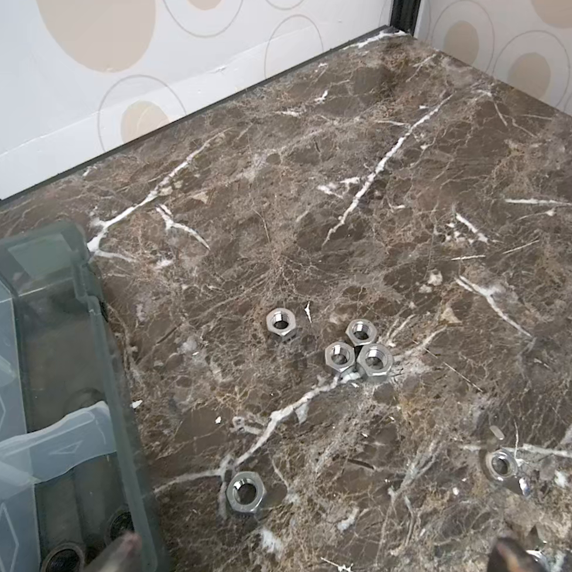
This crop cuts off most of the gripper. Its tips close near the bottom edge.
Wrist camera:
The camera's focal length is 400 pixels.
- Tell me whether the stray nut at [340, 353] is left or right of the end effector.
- right
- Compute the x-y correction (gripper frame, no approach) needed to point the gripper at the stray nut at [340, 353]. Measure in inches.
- 0.7 inches right / 2.1 inches down
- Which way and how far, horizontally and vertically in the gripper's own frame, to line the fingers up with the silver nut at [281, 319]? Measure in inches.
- 1.0 inches left / 1.5 inches down
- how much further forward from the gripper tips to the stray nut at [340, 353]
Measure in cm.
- approximately 18.7 centimeters
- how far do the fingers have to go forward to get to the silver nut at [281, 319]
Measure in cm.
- approximately 20.9 centimeters
